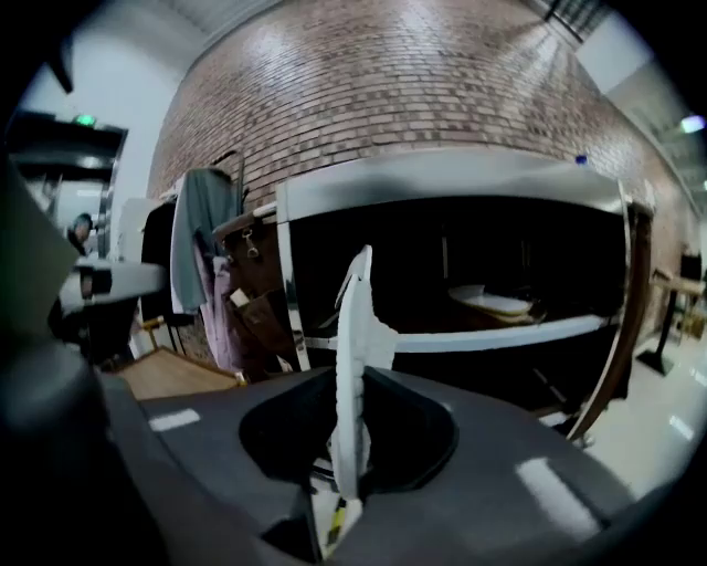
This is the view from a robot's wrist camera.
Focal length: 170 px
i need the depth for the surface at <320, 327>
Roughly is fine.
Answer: Approx. 0.35 m.
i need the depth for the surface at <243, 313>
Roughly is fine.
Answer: Approx. 0.31 m.
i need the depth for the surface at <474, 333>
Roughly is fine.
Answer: Approx. 0.25 m.
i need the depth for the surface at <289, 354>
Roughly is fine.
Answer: Approx. 0.34 m.
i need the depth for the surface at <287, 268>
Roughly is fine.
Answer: Approx. 0.28 m.
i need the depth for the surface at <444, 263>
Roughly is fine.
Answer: Approx. 0.58 m.
